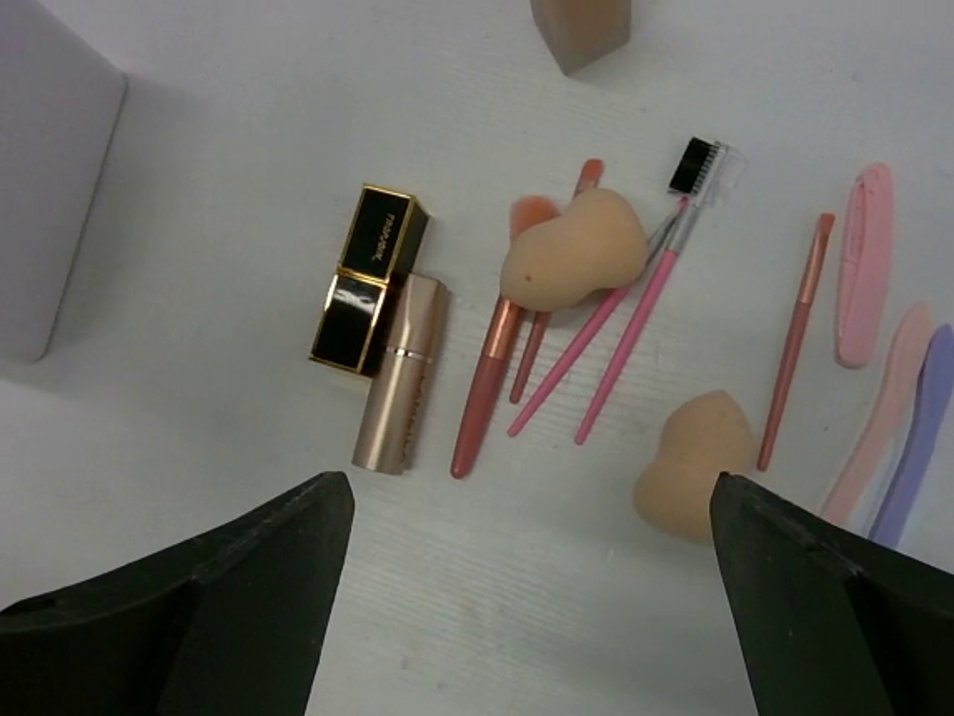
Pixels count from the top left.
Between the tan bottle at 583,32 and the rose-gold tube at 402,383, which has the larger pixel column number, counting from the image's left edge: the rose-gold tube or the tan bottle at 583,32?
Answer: the tan bottle
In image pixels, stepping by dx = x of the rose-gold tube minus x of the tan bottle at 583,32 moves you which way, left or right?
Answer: left
